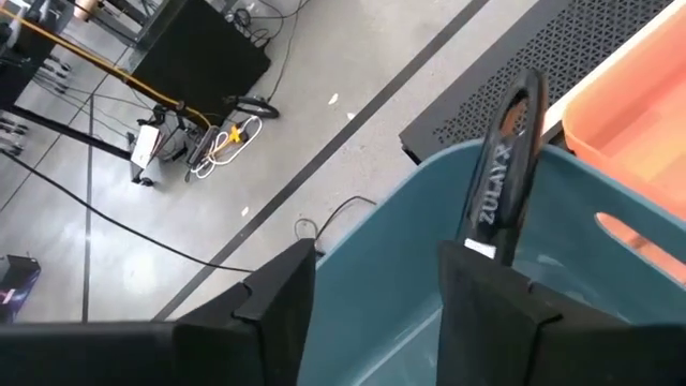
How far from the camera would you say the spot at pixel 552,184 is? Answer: 150 mm
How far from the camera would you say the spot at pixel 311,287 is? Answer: 98 mm
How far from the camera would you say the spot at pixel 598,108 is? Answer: 208 mm
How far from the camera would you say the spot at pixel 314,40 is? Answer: 1962 mm
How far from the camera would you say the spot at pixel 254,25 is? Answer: 2403 mm
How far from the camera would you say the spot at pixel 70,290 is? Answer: 2584 mm
